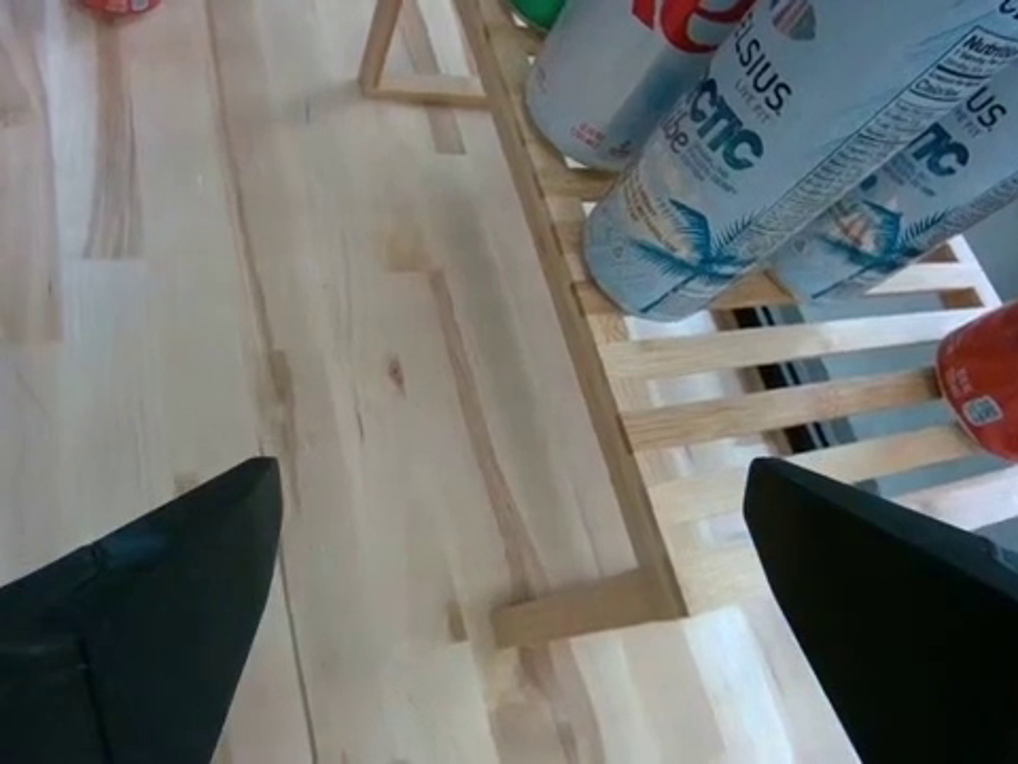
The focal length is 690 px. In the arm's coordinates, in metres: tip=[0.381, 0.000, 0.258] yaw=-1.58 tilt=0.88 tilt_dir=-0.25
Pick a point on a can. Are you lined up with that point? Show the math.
Can: at (840, 73)
Going straight down, the gripper lands at: (336, 655)
Error right in the picture ~ 0.076 m
Error up in the picture ~ 0.105 m
Picture right, in the arm's axes = (cos(yaw), sin(yaw)) = (cos(-1.58), sin(-1.58)) = (-0.009, -1.000)
Picture up, in the arm's axes = (-sin(yaw), cos(yaw)) = (1.000, -0.009)
Move = error right * picture right + error up * picture up = 0.076 * (-0.009, -1.000) + 0.105 * (1.000, -0.009) = (0.104, -0.077) m
New position = tip + move = (0.381, 0.000) + (0.104, -0.077) = (0.485, -0.077) m
Length of the move = sqrt(0.104**2 + (-0.077)**2) = 0.129 m
Lined up (within 0.02 m)? 0.129 >= 0.02, so no
